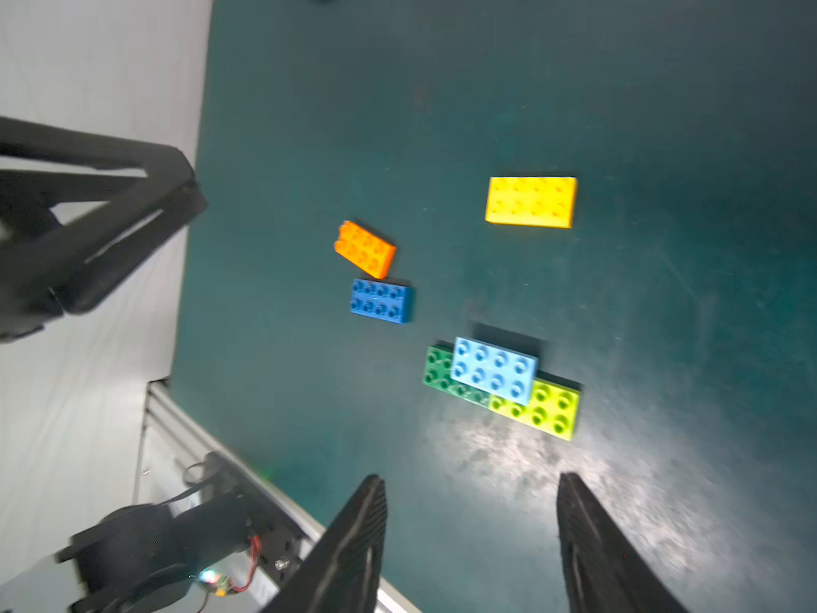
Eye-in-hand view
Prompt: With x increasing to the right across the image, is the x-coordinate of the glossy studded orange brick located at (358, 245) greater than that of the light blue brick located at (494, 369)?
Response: no

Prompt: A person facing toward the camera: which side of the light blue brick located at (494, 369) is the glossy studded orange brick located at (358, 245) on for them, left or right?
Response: right

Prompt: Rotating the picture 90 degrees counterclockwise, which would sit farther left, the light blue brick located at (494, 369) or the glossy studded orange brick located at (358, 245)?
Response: the glossy studded orange brick

